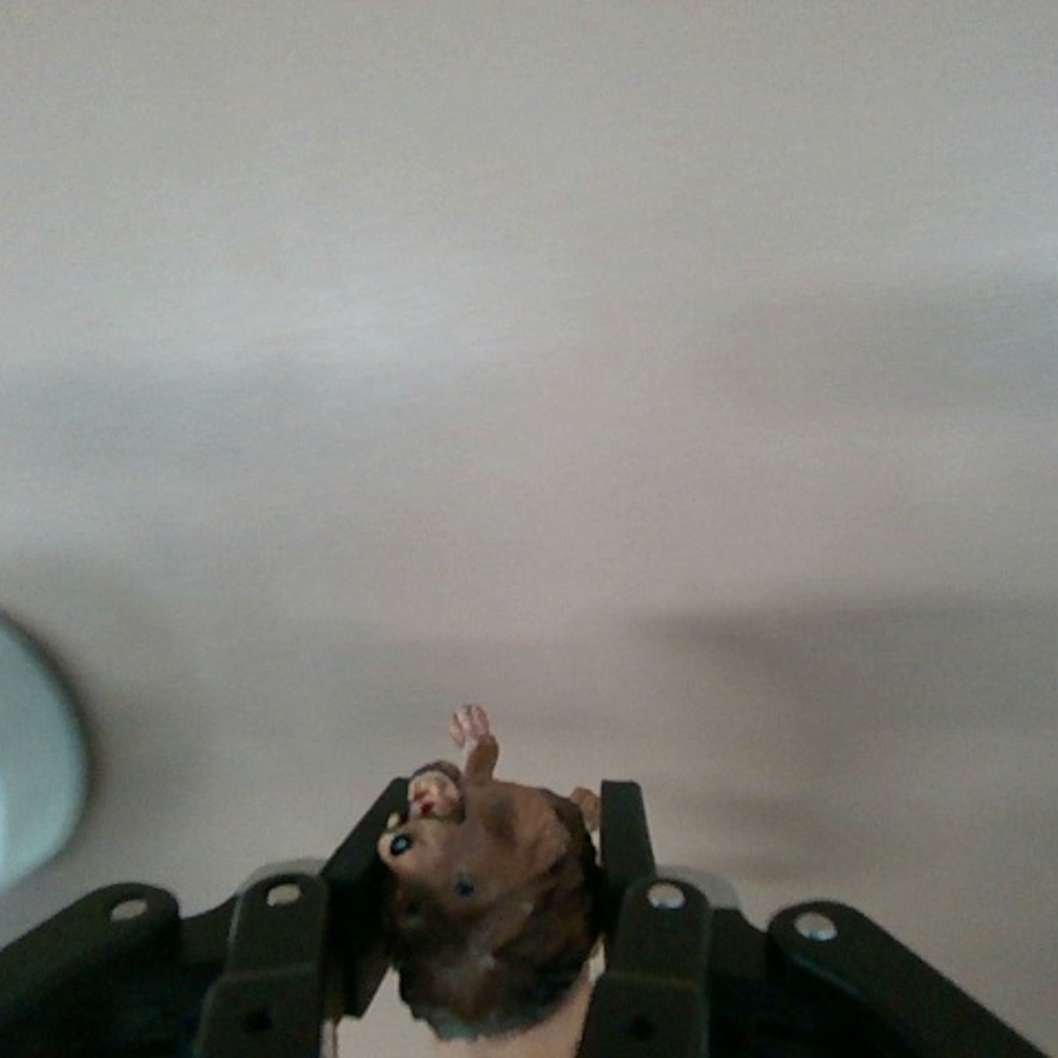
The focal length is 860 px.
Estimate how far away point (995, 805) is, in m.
0.25
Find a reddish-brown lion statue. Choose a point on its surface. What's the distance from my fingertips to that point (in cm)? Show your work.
Where the fingertips would meet: at (508, 861), depth ≈ 16.4 cm
Reddish-brown lion statue: at (488, 880), depth ≈ 11.9 cm
Ahead = object depth − fingertip depth = 11.9 − 16.4 = -4.5 cm
Right of the fingertips ≈ 0.0 cm
Down from the fingertips ≈ -1.4 cm
Distance = √(ahead² + right² + down²) = √((-4.5)² + 0.0² + (-1.4)²) = 4.7 cm
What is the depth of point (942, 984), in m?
0.10
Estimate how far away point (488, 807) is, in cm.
12.5
